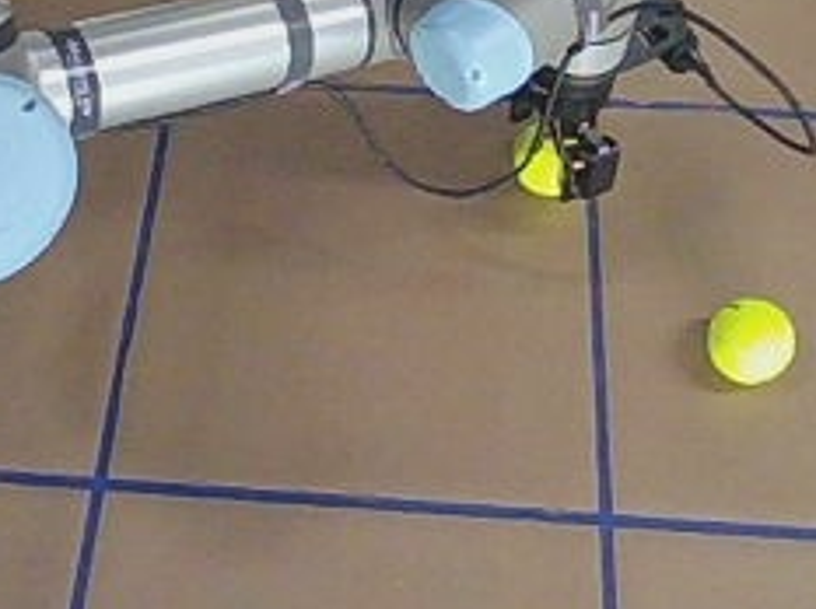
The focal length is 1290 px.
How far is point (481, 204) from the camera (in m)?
1.168
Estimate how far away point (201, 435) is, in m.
1.044
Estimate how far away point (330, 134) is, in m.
1.217
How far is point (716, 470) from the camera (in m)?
1.027
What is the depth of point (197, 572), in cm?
98.2
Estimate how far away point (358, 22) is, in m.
0.944
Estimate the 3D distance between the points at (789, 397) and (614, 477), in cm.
16.6
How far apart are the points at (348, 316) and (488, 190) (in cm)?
18.1
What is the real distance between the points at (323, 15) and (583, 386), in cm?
38.9
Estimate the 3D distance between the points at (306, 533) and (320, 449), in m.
0.068
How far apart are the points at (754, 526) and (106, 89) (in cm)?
60.0
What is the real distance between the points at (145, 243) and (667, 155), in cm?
48.5
